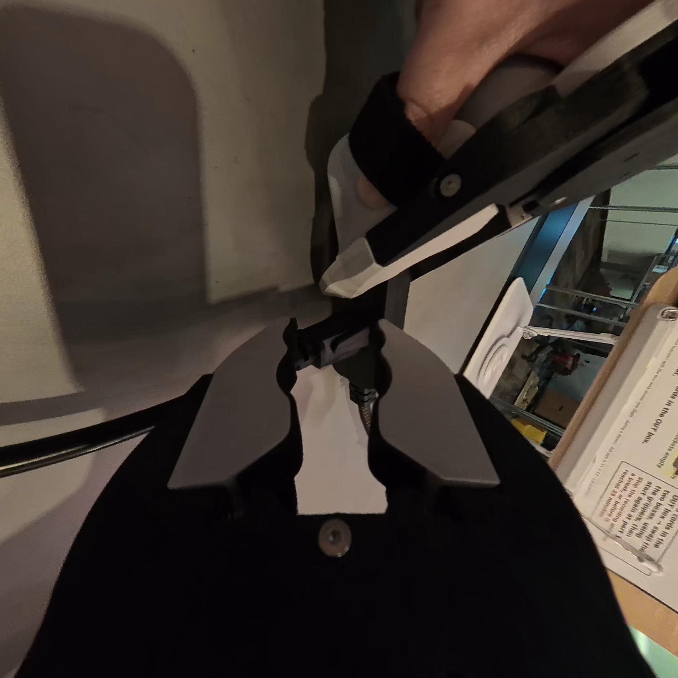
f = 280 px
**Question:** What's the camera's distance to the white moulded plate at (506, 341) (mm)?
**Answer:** 419 mm

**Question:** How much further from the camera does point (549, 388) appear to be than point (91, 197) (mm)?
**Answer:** 4607 mm

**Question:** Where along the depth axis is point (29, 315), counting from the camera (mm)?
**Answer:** 90 mm

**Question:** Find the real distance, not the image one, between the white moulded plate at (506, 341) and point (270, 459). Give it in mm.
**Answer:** 439 mm

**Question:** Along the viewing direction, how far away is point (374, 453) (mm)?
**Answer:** 77 mm

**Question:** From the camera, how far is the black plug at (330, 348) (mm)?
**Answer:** 142 mm

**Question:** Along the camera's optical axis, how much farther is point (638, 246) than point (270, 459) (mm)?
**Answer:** 3911 mm

